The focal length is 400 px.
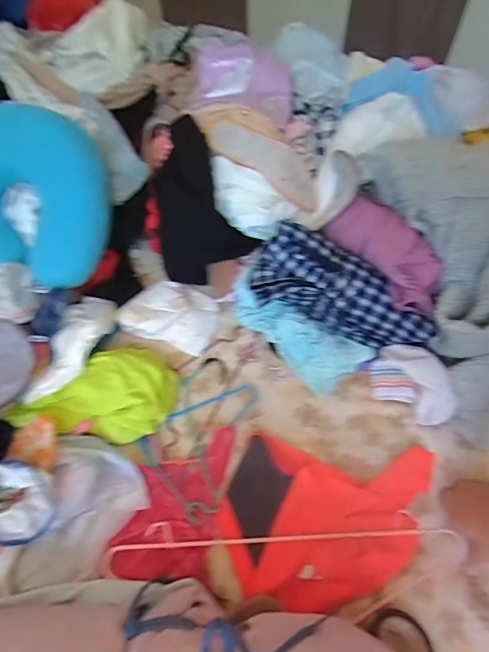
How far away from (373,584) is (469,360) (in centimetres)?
32.5

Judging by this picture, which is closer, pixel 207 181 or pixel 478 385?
pixel 478 385

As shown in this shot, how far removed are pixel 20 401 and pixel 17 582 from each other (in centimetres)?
22.2

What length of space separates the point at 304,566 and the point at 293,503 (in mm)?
72

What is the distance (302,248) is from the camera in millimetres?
578

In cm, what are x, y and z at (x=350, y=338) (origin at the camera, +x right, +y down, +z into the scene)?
(16.8, 2.0, 63.0)

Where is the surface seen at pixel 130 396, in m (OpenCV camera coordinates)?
(-0.164, 0.101, 0.573)

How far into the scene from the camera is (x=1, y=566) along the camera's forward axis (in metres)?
0.47

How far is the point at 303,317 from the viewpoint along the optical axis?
0.63 m

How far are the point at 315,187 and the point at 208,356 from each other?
364mm

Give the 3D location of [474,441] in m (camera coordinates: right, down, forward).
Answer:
(0.332, 0.167, 0.577)

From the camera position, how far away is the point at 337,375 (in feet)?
2.03

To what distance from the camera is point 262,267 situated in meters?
0.60

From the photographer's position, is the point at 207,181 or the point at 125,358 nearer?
the point at 125,358

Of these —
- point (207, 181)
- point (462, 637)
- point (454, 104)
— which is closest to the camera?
point (462, 637)

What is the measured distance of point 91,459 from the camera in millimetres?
532

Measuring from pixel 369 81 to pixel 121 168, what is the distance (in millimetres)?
456

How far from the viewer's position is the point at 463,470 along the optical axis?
0.58m

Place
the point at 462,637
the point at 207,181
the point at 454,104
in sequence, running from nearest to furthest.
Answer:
the point at 462,637
the point at 207,181
the point at 454,104

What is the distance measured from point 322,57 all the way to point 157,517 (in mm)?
1026

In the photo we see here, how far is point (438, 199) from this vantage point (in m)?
0.55

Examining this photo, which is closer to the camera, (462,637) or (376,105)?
(462,637)

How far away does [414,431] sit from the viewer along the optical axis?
594mm
